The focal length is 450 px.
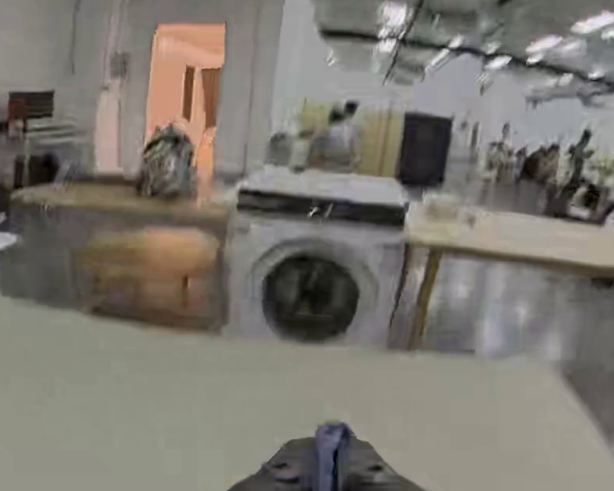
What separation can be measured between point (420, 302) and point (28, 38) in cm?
619.5

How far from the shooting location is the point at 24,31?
4840 mm

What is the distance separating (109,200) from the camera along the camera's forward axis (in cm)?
169.3

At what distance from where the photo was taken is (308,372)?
3.154 feet

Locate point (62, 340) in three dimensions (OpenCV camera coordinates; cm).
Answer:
(-58.5, 22.4, 95.1)

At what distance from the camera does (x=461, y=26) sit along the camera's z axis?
24.628ft

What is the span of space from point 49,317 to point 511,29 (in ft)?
29.063

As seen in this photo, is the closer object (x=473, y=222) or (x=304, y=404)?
(x=304, y=404)

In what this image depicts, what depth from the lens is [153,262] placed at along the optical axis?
74.69 inches

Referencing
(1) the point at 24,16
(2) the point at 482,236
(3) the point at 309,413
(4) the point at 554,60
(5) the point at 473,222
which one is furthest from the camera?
(4) the point at 554,60

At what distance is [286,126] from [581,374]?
6084mm

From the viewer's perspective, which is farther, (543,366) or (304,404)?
(543,366)

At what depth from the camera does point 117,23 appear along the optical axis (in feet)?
18.737

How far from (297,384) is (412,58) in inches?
320.95

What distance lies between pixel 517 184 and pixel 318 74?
433.6cm

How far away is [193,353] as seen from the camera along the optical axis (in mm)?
994

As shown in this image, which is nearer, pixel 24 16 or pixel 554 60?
pixel 24 16

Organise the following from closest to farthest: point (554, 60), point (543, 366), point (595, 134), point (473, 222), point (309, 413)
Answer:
point (309, 413)
point (543, 366)
point (473, 222)
point (595, 134)
point (554, 60)

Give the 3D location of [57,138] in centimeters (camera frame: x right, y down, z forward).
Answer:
(-334.8, -142.7, 530.5)

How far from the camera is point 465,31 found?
750.1 centimetres

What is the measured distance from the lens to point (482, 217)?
197.0 cm

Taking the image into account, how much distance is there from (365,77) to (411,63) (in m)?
0.927

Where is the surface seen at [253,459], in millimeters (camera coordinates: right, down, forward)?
(-91, 352, 679)
